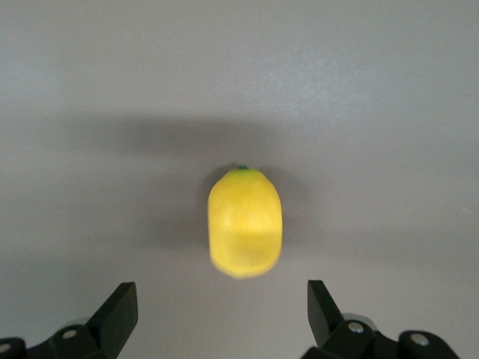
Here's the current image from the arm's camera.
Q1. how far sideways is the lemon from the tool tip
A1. right: 1.4 cm

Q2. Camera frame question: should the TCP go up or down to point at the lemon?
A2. up

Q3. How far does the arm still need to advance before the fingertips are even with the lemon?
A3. 4.6 cm

